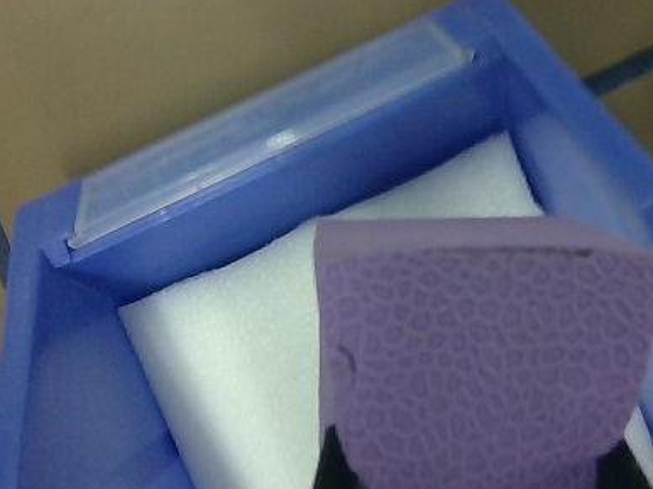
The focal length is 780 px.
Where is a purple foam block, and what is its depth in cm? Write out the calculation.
Position in the image: (484, 340)
Endpoints: (322, 407), (635, 402)
Apparent size = sqrt((635 - 322)^2 + (407 - 402)^2) = 313 px
Actual size ≈ 5.6 cm
Depth = focal length * actual size / apparent size = 780 * 5.6 / 313 = 14.0 cm
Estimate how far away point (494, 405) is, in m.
0.136
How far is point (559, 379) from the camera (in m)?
0.136
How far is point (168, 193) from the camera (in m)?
0.276
